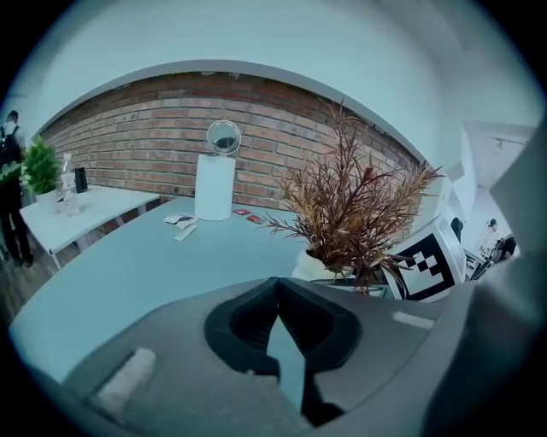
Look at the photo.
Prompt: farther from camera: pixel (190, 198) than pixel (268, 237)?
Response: yes

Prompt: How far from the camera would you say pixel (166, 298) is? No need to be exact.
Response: about 0.14 m

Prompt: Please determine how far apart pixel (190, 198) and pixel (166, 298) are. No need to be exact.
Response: about 0.57 m

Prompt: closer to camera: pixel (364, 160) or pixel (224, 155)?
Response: pixel (224, 155)

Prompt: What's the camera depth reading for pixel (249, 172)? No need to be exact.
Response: about 0.62 m

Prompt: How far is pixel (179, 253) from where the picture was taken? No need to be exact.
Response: about 0.24 m

